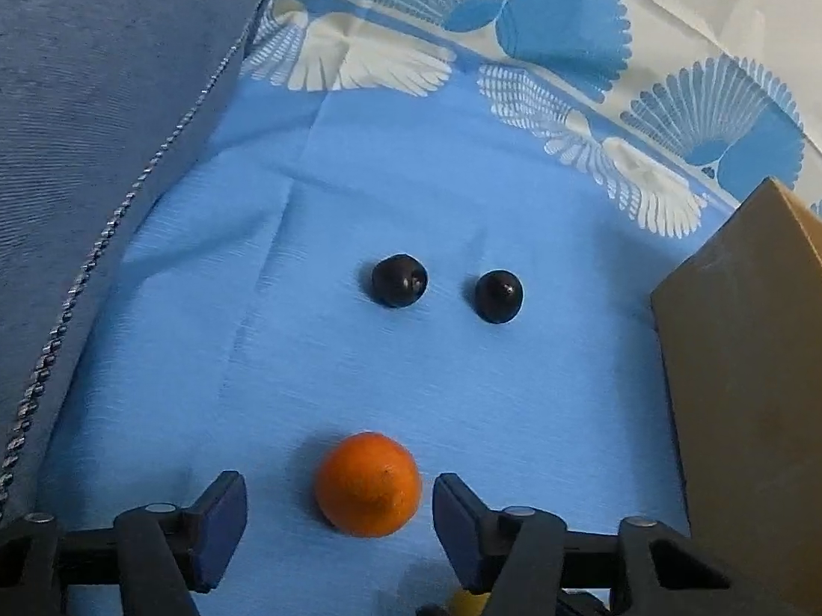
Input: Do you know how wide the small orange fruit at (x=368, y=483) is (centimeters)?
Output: 3.7
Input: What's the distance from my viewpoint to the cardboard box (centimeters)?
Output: 19.8
